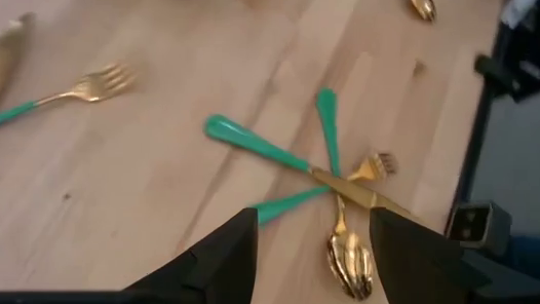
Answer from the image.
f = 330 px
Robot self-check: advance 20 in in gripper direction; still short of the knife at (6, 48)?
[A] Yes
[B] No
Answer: B
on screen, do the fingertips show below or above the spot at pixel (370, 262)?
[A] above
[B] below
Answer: A
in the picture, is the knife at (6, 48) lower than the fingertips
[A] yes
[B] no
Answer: B
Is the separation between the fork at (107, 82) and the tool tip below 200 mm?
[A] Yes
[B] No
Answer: B
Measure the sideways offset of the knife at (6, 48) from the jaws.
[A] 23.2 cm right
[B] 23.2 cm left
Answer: B
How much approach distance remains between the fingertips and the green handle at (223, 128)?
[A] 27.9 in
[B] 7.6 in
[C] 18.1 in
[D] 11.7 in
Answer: B
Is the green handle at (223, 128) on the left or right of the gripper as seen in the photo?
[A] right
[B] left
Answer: B
